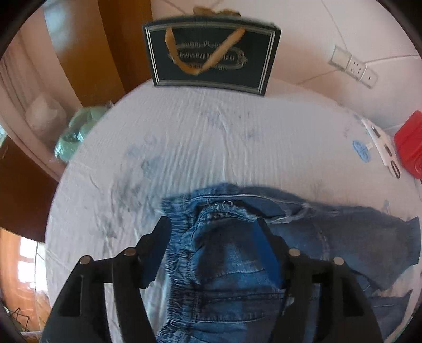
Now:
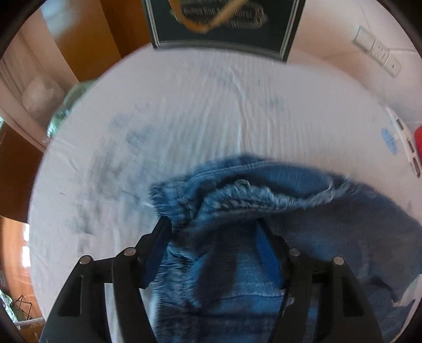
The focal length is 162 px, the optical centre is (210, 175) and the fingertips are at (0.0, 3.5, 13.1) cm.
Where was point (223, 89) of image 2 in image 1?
[212, 125]
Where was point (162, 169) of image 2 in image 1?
[170, 189]
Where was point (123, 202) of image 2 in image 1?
[141, 213]
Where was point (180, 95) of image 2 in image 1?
[180, 131]
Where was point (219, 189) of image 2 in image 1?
[211, 205]
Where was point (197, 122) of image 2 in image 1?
[194, 154]
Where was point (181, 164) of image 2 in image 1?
[183, 185]
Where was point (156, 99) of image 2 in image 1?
[161, 134]
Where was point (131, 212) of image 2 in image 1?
[148, 220]
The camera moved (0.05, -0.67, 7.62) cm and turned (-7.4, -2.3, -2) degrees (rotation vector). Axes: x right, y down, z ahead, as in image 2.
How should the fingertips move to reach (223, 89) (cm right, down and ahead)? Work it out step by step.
Match in image 1: (212, 125)
Lens distortion: too large to triangulate
Depth by eye ~ 21.7 cm
Right of the camera ~ 1.9 cm
Down from the camera ~ -13.0 cm
Offset = (right, down, depth) - fingertips = (1.9, -13.0, 21.7) - (0.0, 3.5, 13.1) = (1.9, -16.5, 8.6) cm
Is that point where the fingertips would close? no
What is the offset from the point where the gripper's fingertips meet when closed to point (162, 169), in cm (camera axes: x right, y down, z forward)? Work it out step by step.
Match in image 1: (170, 189)
Lens distortion: small
Without the rotation = (170, 189) rotated by (7.4, 2.3, 2) degrees = (177, 167)
Parallax in x = 177 - 162 = 15 px
Pixels from centre = 177 - 210 = -33 px
Depth = (focal length * move right - pixels from centre * move ahead) / parallax = (162 * 0.05 - (-33) * 7.62) / 15 = (8.1 - (-251.46)) / 15 = 259.56 / 15 = 17.3 cm
Right of the camera ~ -5.3 cm
Down from the camera ~ -0.7 cm
Offset = (right, down, depth) - fingertips = (-5.3, -0.7, 17.3) - (0.0, 3.5, 13.1) = (-5.3, -4.2, 4.2) cm
Is that point where the fingertips would close? no
